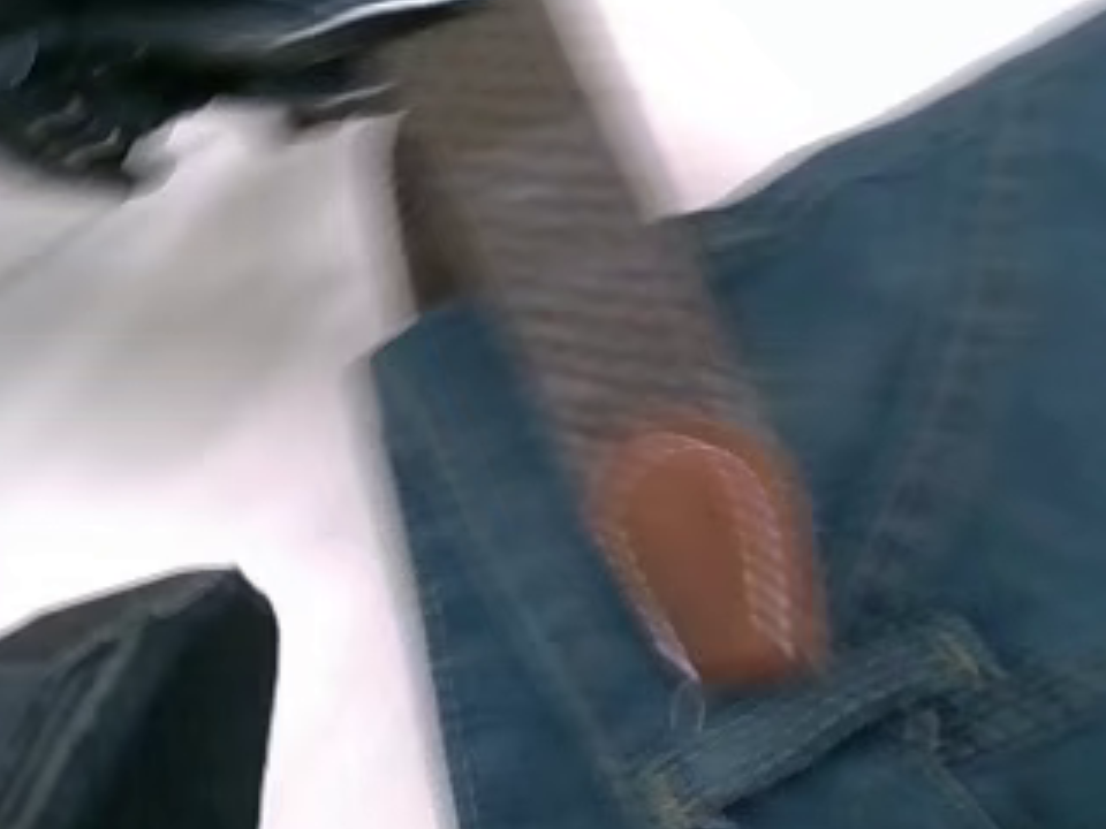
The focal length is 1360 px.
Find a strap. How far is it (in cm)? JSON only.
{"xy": [682, 474], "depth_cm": 20.4}
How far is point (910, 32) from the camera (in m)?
0.34
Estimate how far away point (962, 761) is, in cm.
19.2
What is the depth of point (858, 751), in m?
0.20
